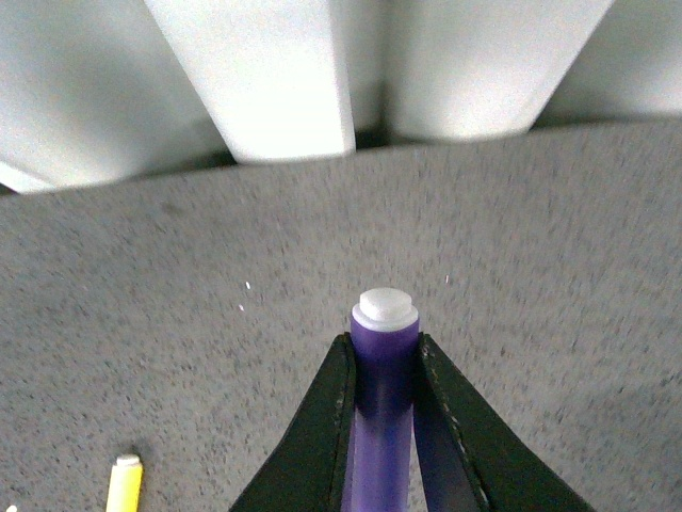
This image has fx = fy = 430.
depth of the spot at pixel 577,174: 313 millimeters
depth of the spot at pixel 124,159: 298 millimeters
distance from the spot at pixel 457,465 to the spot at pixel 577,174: 308 millimeters
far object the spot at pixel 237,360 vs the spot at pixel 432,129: The spot at pixel 432,129
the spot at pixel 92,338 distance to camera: 281 millimeters
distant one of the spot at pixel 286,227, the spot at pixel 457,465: The spot at pixel 286,227
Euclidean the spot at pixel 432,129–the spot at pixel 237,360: 214 millimeters
